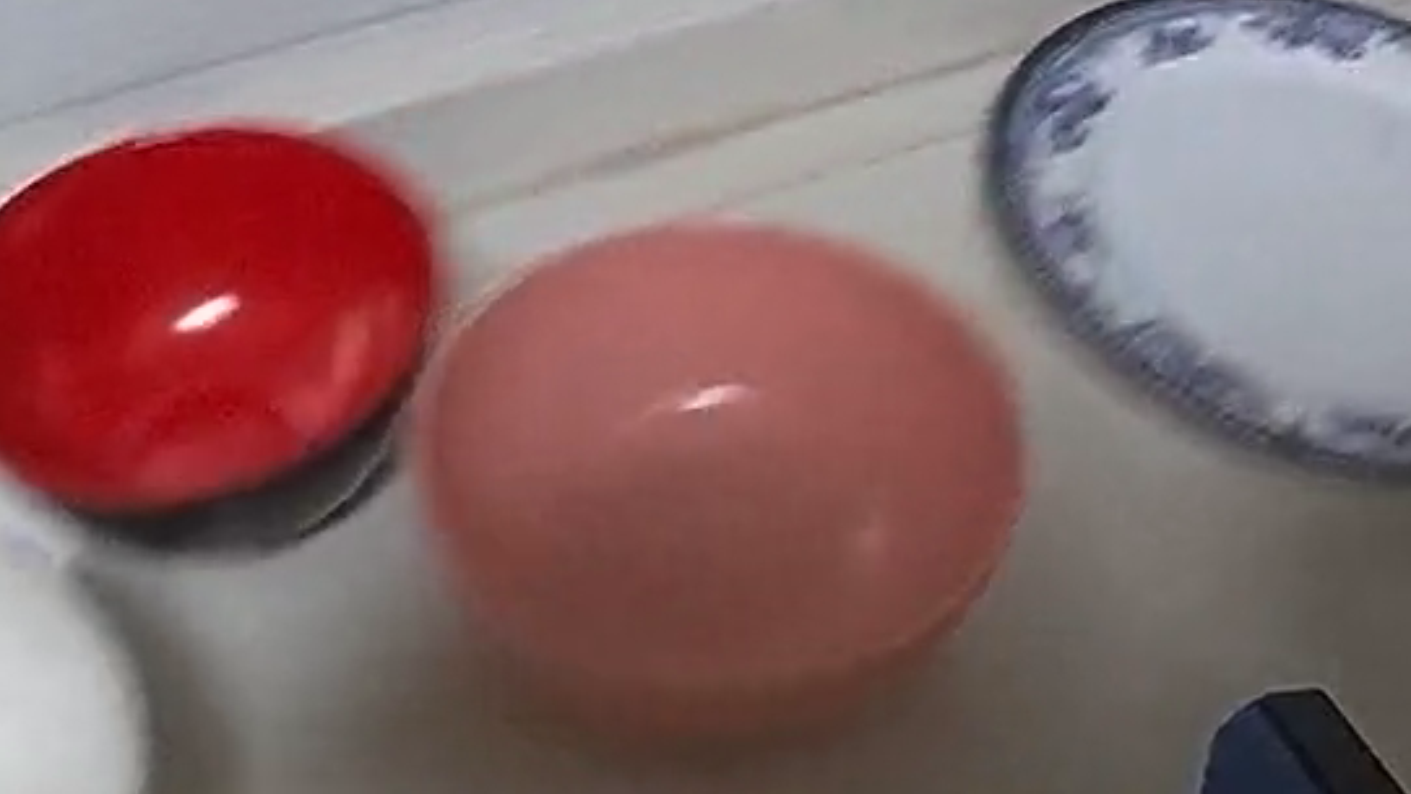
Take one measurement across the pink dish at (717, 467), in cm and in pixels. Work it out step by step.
Real span ≈ 12.5 cm
Edges: (428, 512), (1018, 446)
Apparent span = sqrt((1018 - 428)^2 + (512 - 446)^2) = 594 px
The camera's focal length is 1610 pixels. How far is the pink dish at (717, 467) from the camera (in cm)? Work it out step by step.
Distance = focal length * real span / apparent span = 1610 * 12.5 / 594 = 33.9 cm
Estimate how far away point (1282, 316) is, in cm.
41.6
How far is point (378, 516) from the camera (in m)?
0.382
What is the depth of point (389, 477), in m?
0.391
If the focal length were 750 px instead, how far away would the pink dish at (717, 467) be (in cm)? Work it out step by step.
Distance = focal length * real span / apparent span = 750 * 12.5 / 594 = 15.8 cm
